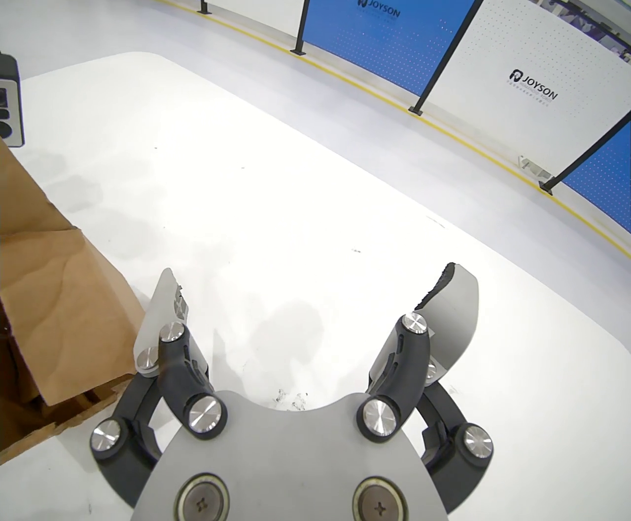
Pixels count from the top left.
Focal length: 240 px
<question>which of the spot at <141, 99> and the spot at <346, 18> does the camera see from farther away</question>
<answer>spot at <346, 18></answer>
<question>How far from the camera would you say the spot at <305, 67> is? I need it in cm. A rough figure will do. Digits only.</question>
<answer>223</answer>
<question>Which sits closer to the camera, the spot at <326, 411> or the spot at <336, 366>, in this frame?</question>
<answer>spot at <326, 411></answer>
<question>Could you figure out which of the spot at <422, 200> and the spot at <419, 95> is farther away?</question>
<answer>spot at <419, 95></answer>
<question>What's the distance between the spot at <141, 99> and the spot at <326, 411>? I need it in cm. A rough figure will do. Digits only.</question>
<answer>47</answer>
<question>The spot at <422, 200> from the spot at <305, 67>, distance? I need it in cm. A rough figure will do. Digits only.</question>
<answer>183</answer>
